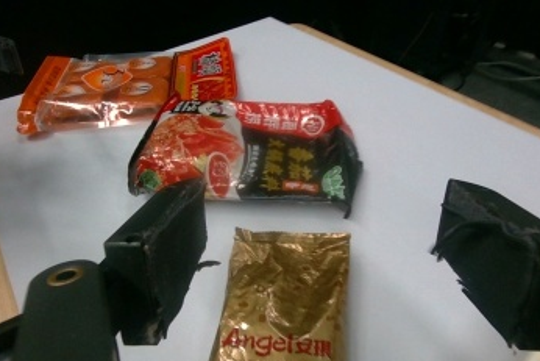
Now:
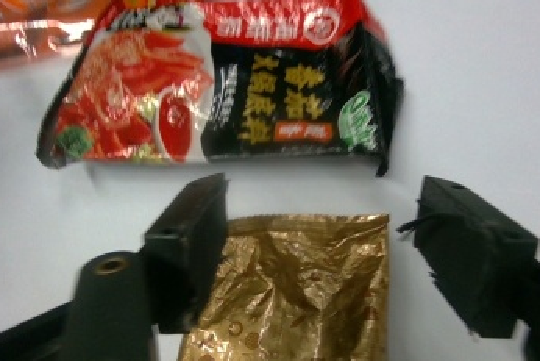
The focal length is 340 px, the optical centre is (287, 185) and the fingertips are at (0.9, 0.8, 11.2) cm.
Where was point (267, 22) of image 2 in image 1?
[277, 118]
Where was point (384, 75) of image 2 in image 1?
[351, 158]
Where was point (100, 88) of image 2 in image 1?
[168, 148]
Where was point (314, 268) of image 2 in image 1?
[305, 264]
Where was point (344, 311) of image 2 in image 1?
[322, 284]
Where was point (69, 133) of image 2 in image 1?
[147, 174]
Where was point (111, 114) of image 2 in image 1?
[175, 165]
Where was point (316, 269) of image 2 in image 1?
[306, 264]
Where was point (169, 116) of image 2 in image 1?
[215, 170]
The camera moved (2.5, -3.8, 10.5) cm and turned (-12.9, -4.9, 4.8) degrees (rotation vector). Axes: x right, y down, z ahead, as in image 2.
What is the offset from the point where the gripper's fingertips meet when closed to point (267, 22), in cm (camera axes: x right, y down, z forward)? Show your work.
In image 1: (277, 118)
Lens distortion: small
Without the rotation = (277, 118) rotated by (12.9, 4.9, -4.8) degrees = (297, 33)
Disparity in x = 297 - 267 = 30 px
Pixels from centre = 297 - 287 = 10 px
Depth = (focal length * move right - pixels from centre * move ahead) / disparity = (340 * 2.5 - 10 * 10.5) / 30 = (850 - 105) / 30 = 745 / 30 = 24.8 cm
Right of the camera = (x - centre x) * depth / focal length = (267 - 287) * 24.8 / 340 = -1.5 cm
Down from the camera = (y - centre y) * depth / focal length = (22 - 185) * 24.8 / 340 = -11.9 cm
Offset = (right, down, depth) - fingertips = (-1.5, -11.9, 24.8) - (0.9, 0.8, 11.2) = (-2.4, -12.7, 13.6) cm
Between the fingers? no
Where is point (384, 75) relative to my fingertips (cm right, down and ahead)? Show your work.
In image 1: (351, 158)
Lens distortion: small
Without the rotation = (351, 158) rotated by (12.9, 4.9, -4.8) degrees = (380, 70)
Disparity in y = 70 - 75 = -5 px, too small to triangulate
Depth by eye ~ 19.5 cm
Right of the camera = (x - centre x) * depth / focal length = (384 - 287) * 19.5 / 340 = 5.6 cm
Down from the camera = (y - centre y) * depth / focal length = (75 - 185) * 19.5 / 340 = -6.3 cm
Offset = (right, down, depth) - fingertips = (5.6, -6.3, 19.5) - (0.9, 0.8, 11.2) = (4.7, -7.1, 8.3) cm
Between the fingers? no
